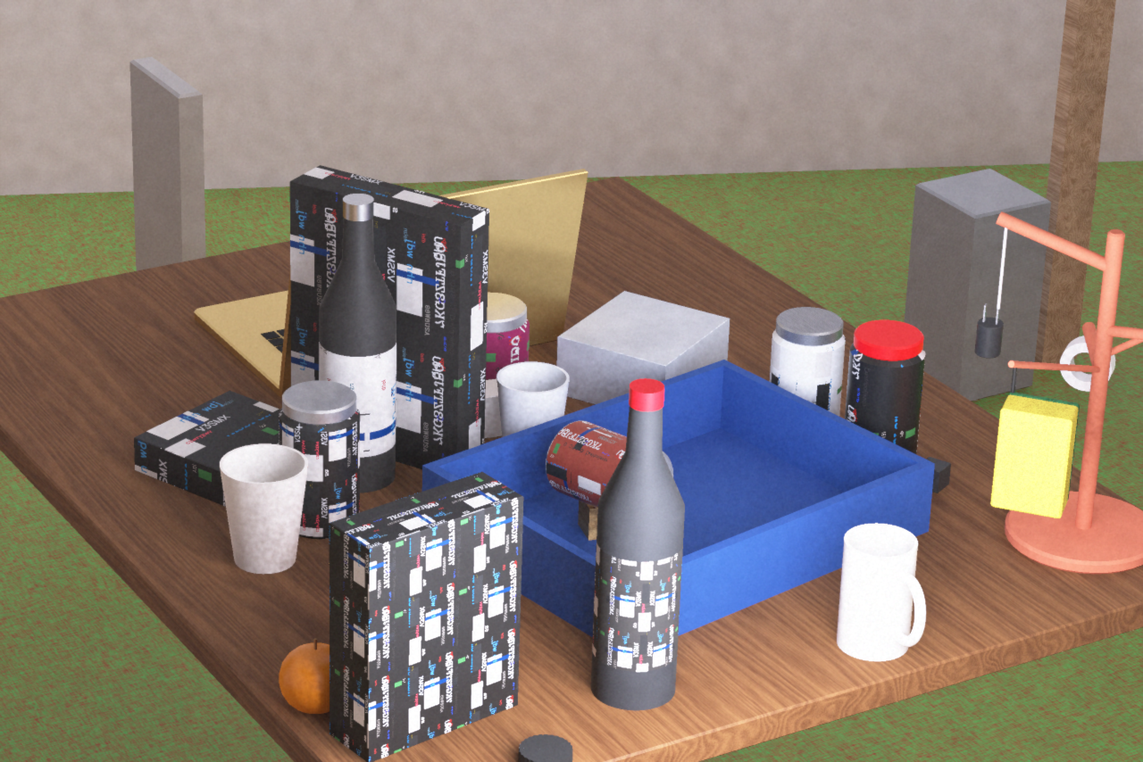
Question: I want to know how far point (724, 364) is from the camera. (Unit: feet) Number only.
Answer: 10.9

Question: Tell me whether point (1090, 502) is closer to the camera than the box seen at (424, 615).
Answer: no

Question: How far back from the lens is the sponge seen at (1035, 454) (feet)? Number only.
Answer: 9.5

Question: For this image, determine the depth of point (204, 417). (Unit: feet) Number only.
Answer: 10.7

